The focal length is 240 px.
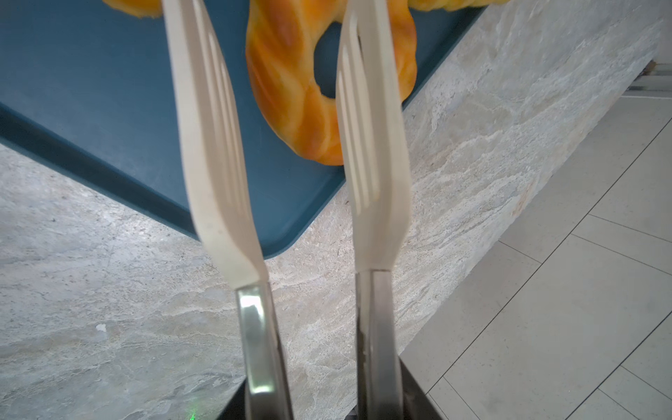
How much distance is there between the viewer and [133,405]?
0.202 metres

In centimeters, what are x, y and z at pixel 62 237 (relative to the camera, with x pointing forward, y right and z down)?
(13.2, -14.6, 0.5)

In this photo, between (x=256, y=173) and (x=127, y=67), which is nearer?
(x=127, y=67)

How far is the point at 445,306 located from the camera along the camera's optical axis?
1.448ft

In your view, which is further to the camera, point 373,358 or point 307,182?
point 307,182

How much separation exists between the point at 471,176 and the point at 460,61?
0.119 meters

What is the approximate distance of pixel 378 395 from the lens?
62mm

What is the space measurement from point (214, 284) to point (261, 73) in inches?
5.63

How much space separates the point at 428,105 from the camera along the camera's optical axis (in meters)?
0.202

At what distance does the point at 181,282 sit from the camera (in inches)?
6.82

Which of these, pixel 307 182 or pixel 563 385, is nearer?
pixel 307 182

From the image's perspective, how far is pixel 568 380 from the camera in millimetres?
313

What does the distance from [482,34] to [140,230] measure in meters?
0.291

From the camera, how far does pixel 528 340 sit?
13.89 inches

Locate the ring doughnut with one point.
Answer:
(287, 83)

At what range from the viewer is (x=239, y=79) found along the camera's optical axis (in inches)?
5.28

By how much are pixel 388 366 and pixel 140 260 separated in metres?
0.166

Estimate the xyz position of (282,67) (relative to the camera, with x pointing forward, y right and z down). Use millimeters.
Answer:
(117, -21, -74)

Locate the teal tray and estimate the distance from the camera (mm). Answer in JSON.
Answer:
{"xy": [91, 91], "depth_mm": 110}
